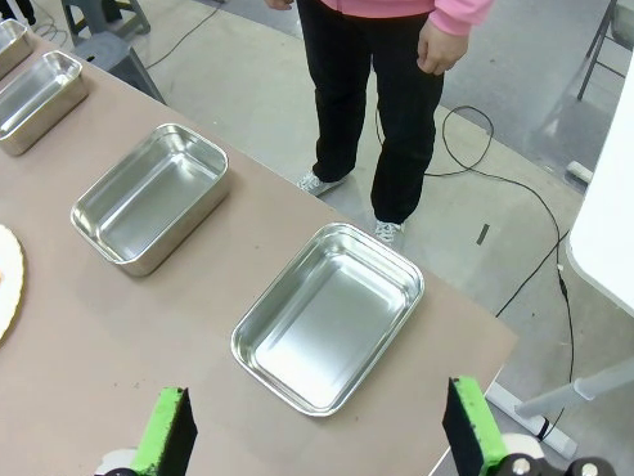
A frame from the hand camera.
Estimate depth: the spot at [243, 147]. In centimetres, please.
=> 179.2 cm
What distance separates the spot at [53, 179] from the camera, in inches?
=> 23.7 in
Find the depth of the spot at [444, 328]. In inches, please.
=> 19.2 in
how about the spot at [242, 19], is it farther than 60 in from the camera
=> yes
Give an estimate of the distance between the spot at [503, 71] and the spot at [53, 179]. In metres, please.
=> 2.010 m
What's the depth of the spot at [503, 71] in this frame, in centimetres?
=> 199.1 cm
